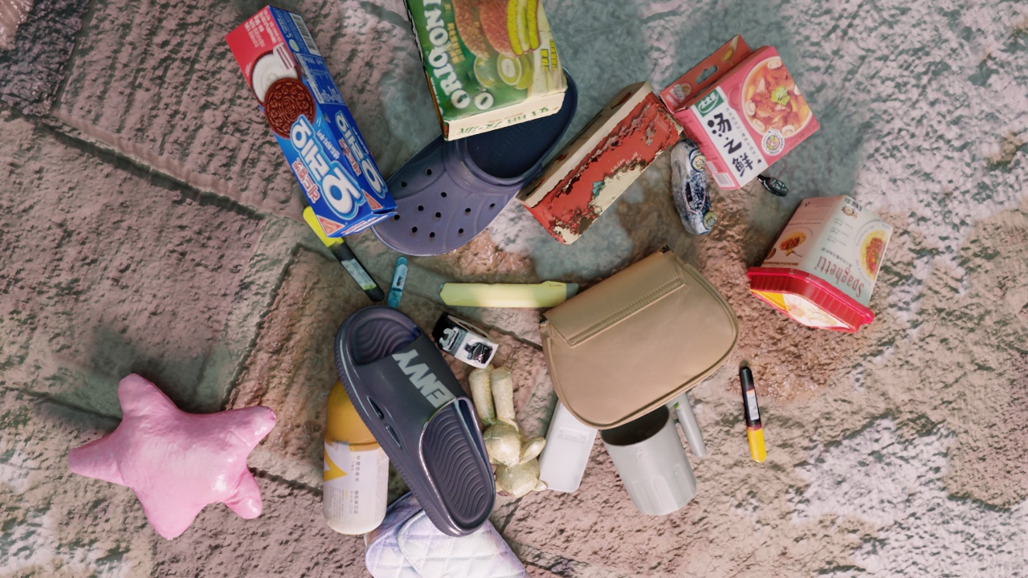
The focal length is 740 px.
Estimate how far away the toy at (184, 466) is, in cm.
74.9
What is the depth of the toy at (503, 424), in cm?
81.9
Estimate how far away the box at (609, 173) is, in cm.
74.8
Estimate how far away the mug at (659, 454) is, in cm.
85.2
